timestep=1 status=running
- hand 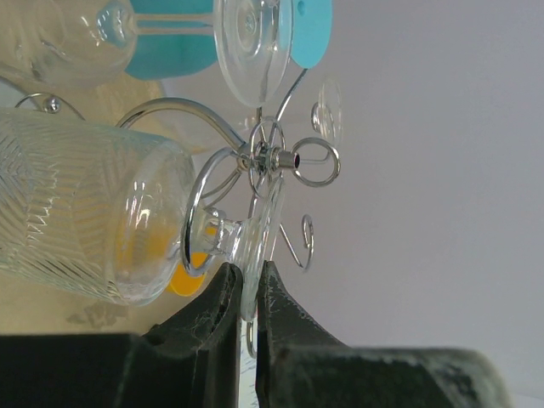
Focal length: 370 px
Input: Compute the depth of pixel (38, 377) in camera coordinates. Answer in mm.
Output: It's 30 mm away.
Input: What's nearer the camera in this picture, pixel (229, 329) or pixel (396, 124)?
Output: Pixel (229, 329) is the nearer one.
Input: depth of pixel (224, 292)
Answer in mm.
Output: Close to 105 mm.
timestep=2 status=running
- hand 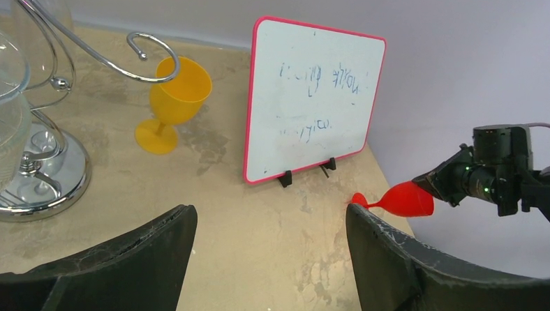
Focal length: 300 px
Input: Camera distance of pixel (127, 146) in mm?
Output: Approximately 519 mm.
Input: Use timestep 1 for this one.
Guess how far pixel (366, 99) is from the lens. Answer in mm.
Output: Around 531 mm.
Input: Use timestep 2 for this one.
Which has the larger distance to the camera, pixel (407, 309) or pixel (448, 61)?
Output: I think pixel (448, 61).
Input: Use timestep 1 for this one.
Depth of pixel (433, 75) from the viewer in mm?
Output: About 480 mm from the camera.
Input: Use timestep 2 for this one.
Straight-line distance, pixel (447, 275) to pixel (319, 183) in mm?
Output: Roughly 674 mm in a straight line.
